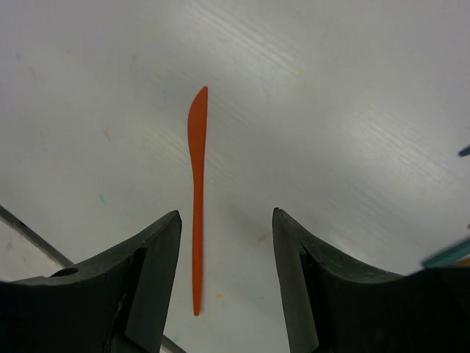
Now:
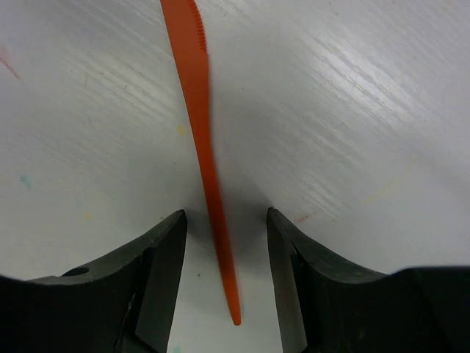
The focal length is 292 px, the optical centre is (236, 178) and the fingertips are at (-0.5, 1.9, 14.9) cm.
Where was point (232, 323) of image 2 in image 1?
[192, 314]
